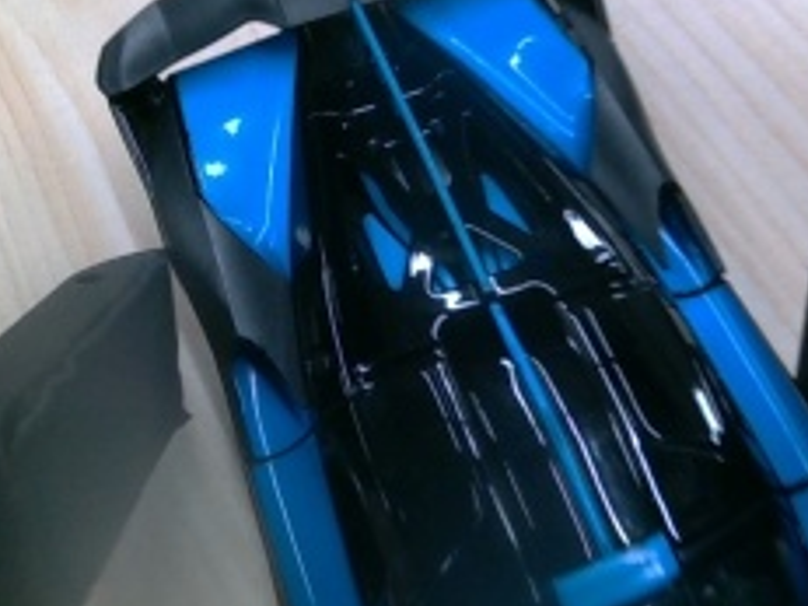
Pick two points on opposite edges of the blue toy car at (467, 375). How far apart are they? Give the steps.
Actual size ≈ 6.1 cm
Opposite edges: (254, 488), (712, 246)
Size in pixels = sqrt((712 - 254)^2 + (488 - 246)^2) = 518 px
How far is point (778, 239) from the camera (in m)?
0.121
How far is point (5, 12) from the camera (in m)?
0.145
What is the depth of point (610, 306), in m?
0.088
